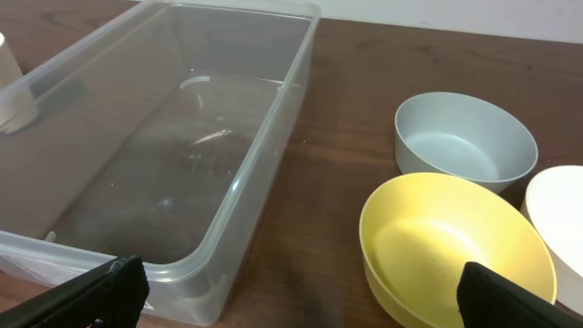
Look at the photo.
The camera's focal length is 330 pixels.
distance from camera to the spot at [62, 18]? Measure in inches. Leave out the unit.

21.9

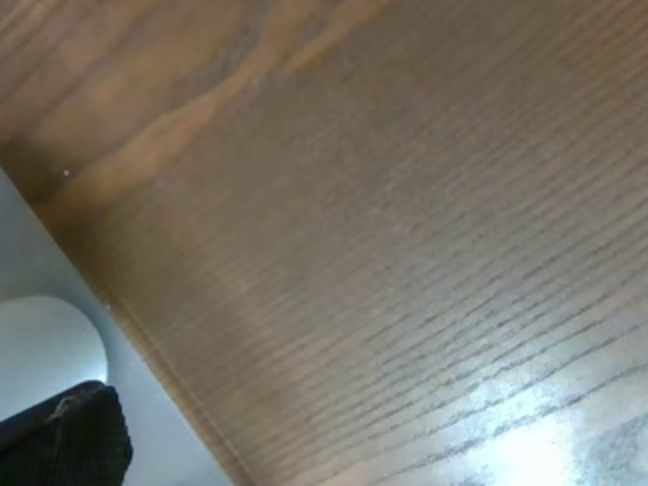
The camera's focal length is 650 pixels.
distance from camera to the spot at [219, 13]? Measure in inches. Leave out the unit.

9.8

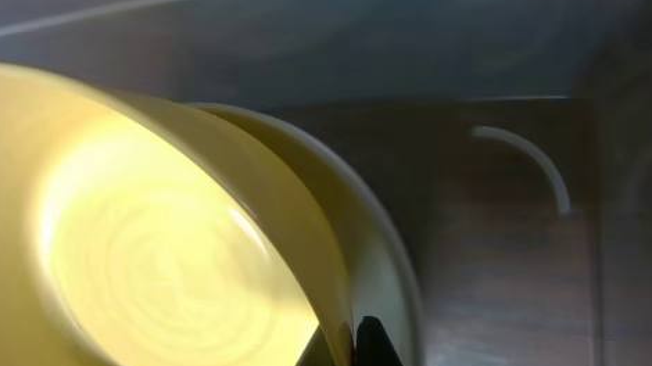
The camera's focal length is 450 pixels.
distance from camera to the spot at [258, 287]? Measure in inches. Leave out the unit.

4.8

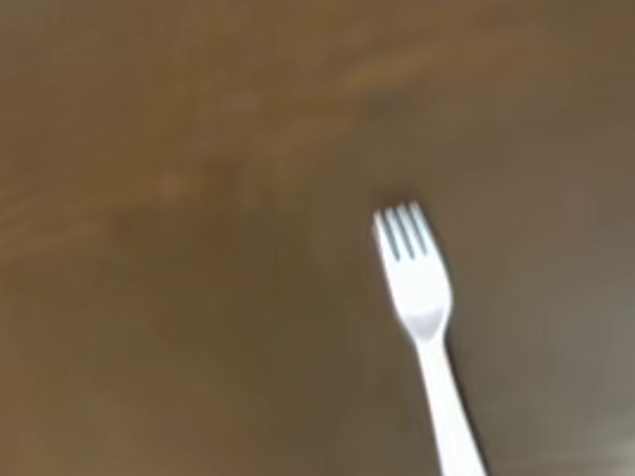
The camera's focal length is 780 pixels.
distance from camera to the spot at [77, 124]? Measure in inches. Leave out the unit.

15.0

